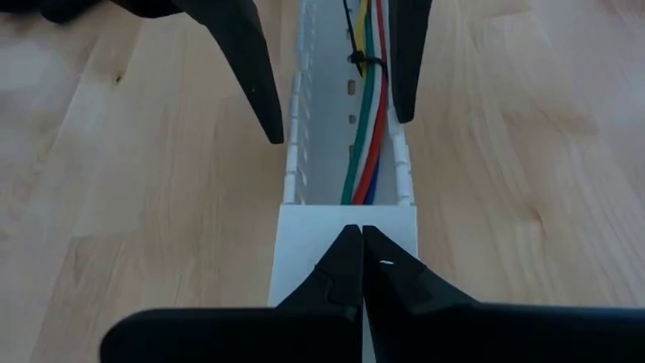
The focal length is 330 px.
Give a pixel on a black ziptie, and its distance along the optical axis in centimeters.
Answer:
(359,61), 15.3 centimeters

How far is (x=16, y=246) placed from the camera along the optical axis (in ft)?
0.676

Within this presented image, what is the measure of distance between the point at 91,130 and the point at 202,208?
12.5 centimetres

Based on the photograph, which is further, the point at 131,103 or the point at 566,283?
the point at 131,103

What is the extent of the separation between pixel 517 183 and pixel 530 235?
2.8cm

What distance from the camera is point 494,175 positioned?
0.170m

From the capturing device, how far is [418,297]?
6.0 centimetres

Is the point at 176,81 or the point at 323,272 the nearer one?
the point at 323,272

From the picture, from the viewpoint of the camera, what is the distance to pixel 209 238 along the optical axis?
0.605ft

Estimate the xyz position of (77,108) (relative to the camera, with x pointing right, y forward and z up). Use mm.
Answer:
(-197, 258, 59)

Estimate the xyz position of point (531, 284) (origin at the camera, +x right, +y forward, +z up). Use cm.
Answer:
(9.1, 14.3, -4.5)

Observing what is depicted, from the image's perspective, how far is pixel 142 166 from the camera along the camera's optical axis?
0.715 ft

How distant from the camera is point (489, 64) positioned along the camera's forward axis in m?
0.205

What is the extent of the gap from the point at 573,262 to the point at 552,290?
1.7 cm

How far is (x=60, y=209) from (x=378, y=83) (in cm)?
21.8

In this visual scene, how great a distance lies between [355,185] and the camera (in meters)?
0.125

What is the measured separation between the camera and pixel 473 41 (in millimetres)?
216
